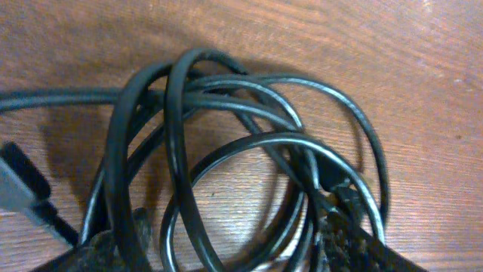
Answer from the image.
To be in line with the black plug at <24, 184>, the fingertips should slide 2.7 inches left.
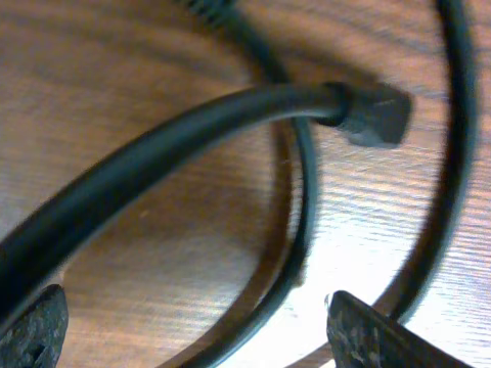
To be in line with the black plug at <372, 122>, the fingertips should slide 1.9 inches right.
